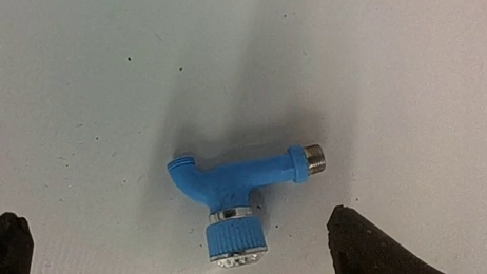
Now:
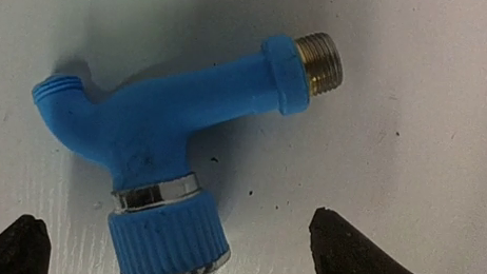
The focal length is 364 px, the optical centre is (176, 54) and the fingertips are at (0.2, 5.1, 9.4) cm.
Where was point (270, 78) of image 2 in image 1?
[291, 163]
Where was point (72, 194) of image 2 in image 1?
[175, 223]
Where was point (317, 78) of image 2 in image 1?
[313, 165]
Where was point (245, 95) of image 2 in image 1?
[278, 171]
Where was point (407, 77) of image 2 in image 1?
[362, 168]
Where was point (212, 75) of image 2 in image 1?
[263, 161]
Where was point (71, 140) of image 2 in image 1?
[188, 190]
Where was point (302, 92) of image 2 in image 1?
[305, 171]
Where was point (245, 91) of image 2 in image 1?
[278, 169]
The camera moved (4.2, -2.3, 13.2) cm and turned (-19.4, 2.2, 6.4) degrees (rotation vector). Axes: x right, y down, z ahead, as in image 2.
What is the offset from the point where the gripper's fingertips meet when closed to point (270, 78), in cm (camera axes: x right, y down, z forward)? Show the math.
Same point in image 1: (291, 163)
Lens distortion: too large to triangulate
Depth by eye ≈ 11.2 cm
Right of the camera = (x - centre x) × depth / focal length = (270 - 176) × 11.2 / 364 = 2.9 cm
Down from the camera = (y - centre y) × depth / focal length = (78 - 54) × 11.2 / 364 = 0.7 cm
Offset = (right, down, depth) - fingertips = (2.9, 0.7, 11.2) - (0.2, 5.1, 9.4) = (2.7, -4.4, 1.8) cm
Would closing now pinch that exact spot? no
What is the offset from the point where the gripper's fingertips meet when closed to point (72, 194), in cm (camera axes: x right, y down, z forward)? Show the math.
Same point in image 1: (175, 223)
Lens distortion: too large to triangulate
Depth by eye ≈ 13.9 cm
Right of the camera ≈ -4.3 cm
Down from the camera ≈ 5.8 cm
Offset = (right, down, depth) - fingertips = (-4.3, 5.8, 13.9) - (0.2, 5.1, 9.4) = (-4.5, 0.7, 4.5) cm
Would closing now pinch that exact spot? no
